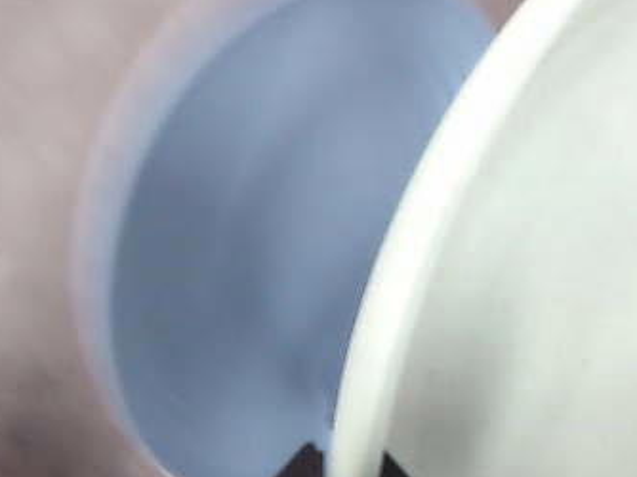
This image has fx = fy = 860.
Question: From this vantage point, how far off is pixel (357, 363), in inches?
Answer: 3.9 inches

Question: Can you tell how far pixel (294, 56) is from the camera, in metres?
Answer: 0.298 metres

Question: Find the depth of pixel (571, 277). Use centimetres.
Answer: 14.3 centimetres

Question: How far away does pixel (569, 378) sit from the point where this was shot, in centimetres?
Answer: 14.8 centimetres

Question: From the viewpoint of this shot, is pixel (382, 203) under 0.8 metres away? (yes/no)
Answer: yes

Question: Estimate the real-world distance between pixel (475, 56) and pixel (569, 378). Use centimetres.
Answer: 20.4 centimetres

